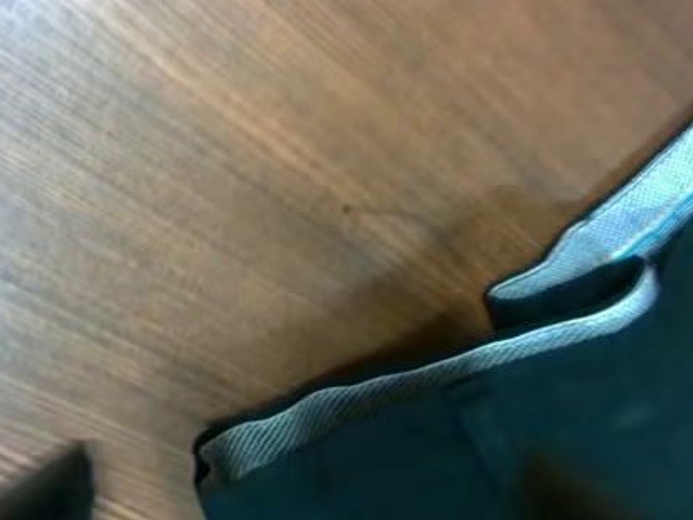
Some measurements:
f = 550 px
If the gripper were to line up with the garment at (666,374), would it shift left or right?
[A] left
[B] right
B
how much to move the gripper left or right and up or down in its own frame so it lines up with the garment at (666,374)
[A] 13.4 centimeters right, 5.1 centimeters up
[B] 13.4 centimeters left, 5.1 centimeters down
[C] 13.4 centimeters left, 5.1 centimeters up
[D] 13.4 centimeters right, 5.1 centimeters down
D
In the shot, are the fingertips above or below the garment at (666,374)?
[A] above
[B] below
B
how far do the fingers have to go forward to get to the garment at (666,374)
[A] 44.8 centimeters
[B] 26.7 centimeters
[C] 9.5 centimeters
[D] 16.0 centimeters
C
